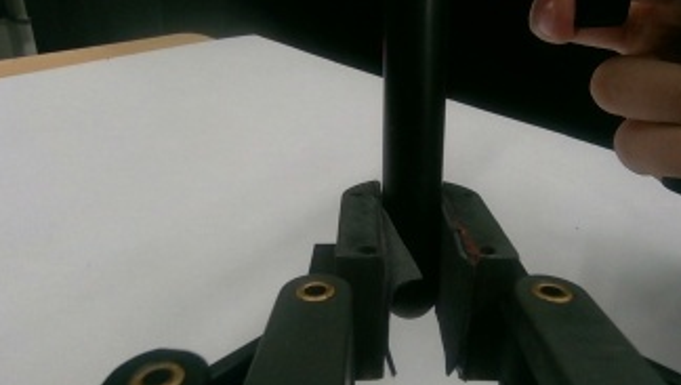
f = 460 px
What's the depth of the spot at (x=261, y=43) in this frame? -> 551 millimeters
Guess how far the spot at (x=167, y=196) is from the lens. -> 252 millimeters
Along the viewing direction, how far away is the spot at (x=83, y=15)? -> 1786 millimeters
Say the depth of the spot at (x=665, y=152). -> 143 millimeters
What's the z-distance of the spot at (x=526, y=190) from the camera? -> 321 millimeters
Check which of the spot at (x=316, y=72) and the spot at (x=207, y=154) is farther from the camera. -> the spot at (x=316, y=72)
